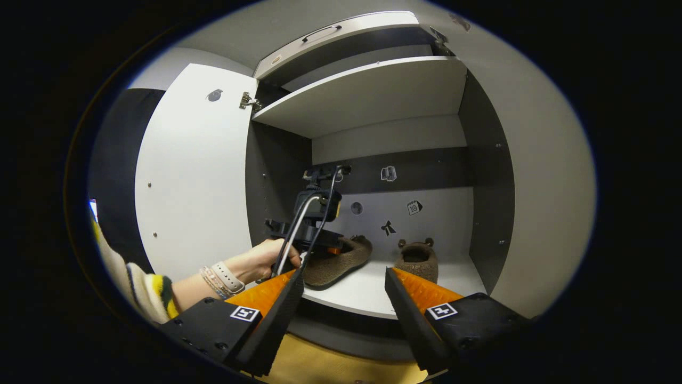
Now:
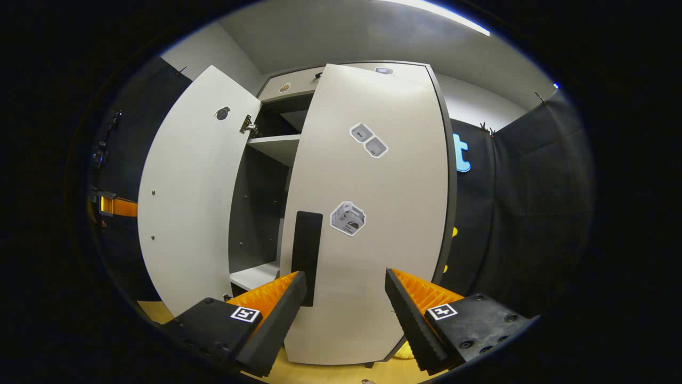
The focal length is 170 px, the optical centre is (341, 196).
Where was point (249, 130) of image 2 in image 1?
[251, 105]
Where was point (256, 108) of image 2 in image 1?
[253, 85]
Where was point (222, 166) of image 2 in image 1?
[226, 144]
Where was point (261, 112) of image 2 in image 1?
[260, 88]
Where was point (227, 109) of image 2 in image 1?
[219, 91]
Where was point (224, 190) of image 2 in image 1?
[234, 170]
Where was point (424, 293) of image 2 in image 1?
on the gripper
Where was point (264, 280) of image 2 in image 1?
hidden
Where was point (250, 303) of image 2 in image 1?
on the gripper
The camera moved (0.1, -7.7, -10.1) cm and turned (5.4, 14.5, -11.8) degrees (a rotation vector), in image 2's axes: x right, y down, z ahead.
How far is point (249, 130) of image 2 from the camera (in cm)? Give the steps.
Match in image 1: (251, 105)
Lens distortion: too large to triangulate
Estimated depth ≈ 41.0 cm
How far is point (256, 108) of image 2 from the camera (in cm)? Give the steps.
Match in image 1: (253, 85)
Lens distortion: too large to triangulate
Estimated depth ≈ 40.8 cm
